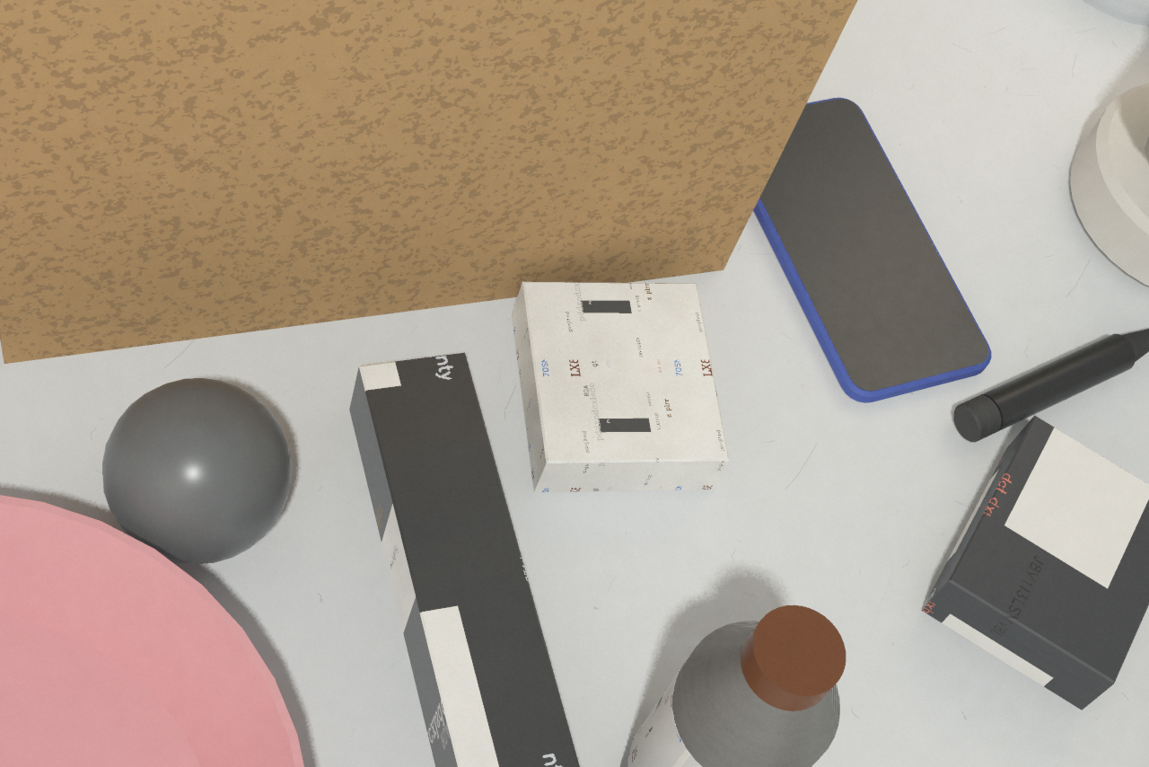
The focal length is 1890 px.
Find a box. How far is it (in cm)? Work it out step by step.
Position in the image: (1052, 565)
Edge pixels: (1003, 660), (1119, 467)
Span in the image = sqrt((1119 - 1003)^2 + (660 - 467)^2) = 225 px
Actual span ≈ 9.5 cm
Depth = focal length * actual span / span in the image = 1890 * 9.5 / 225 = 79.8 cm
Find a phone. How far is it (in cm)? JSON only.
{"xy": [864, 261], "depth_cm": 82.4}
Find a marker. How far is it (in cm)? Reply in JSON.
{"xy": [1049, 384], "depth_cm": 80.0}
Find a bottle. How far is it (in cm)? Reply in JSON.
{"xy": [749, 697], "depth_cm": 59.1}
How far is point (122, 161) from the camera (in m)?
0.633
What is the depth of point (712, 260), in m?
0.805
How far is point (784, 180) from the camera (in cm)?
83.7
